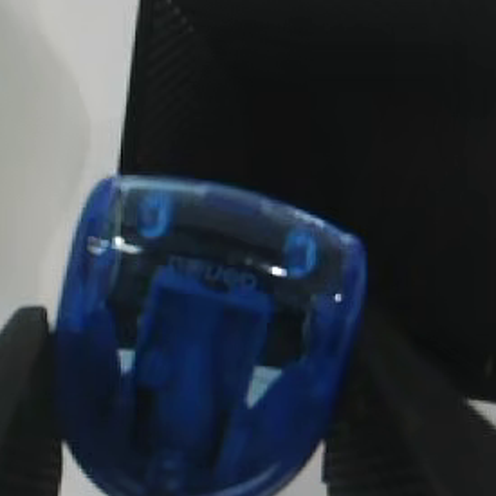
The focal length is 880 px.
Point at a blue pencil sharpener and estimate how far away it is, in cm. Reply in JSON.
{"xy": [213, 300], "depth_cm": 10.5}
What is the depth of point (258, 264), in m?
0.105
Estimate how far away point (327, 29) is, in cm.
18.4
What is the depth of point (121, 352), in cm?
10.6
